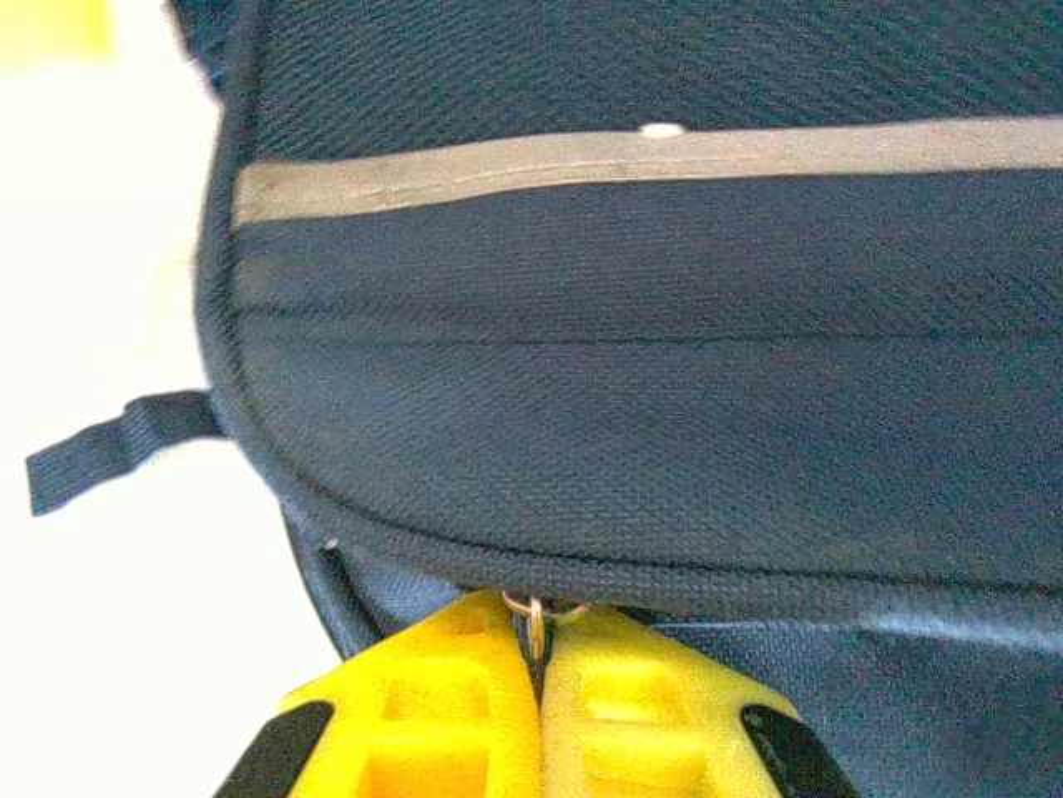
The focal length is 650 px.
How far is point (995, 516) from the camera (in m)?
0.070
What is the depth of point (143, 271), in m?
0.257
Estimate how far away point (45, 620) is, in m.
0.241
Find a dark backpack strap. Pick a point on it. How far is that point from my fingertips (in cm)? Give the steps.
Where the fingertips would meet: pixel (537, 633), depth ~ 9.4 cm
Dark backpack strap: pixel (156, 423), depth ~ 23.2 cm
Ahead = object depth - fingertip depth = 23.2 - 9.4 = 13.8 cm
Right of the fingertips ~ -13.4 cm
Down from the fingertips ~ -2.5 cm
Distance = sqrt(ahead**2 + right**2 + down**2) = sqrt(13.8**2 + (-13.4)**2 + (-2.5)**2) = 19.4 cm
